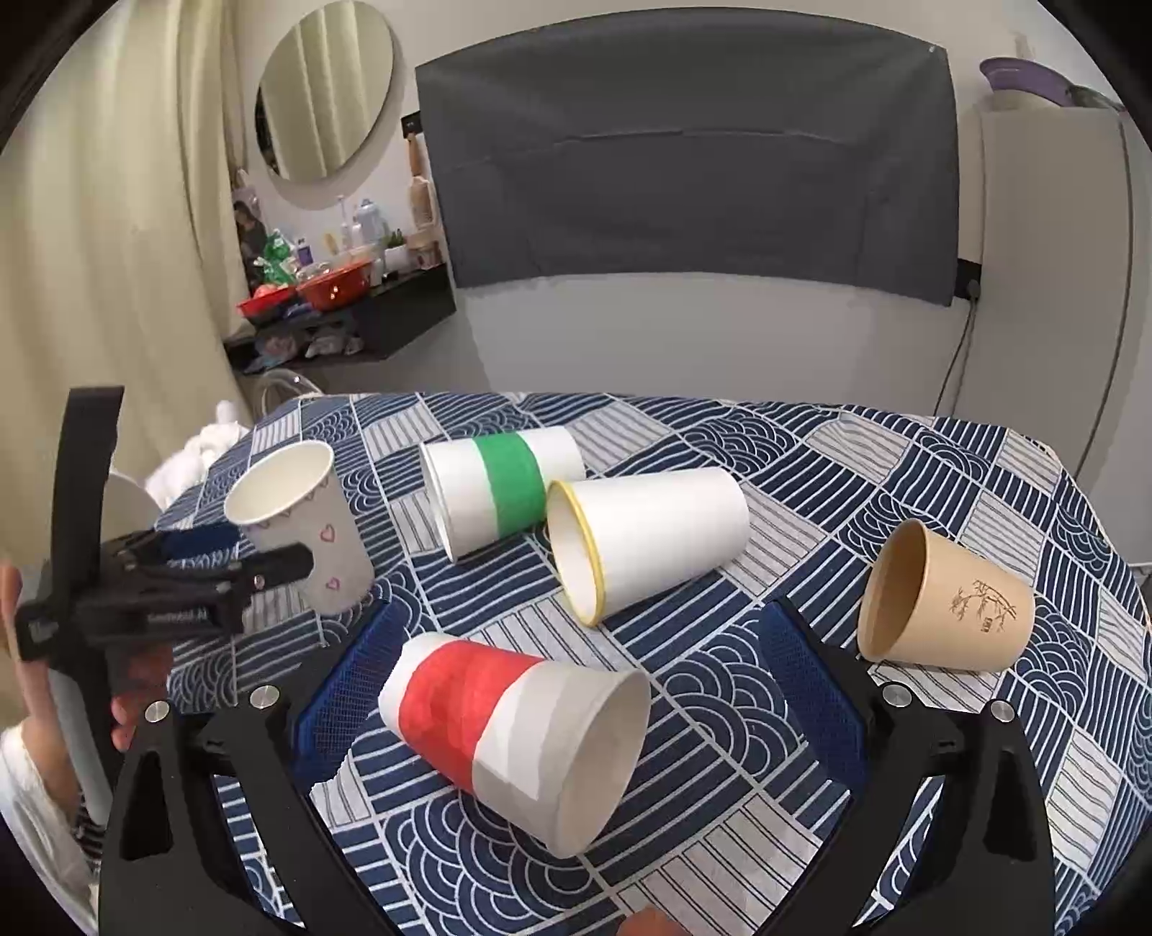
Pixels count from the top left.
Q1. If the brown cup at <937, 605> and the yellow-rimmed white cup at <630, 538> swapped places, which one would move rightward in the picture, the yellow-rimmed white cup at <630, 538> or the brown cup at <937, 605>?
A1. the yellow-rimmed white cup

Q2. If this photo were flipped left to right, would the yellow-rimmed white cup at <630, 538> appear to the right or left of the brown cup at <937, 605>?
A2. right

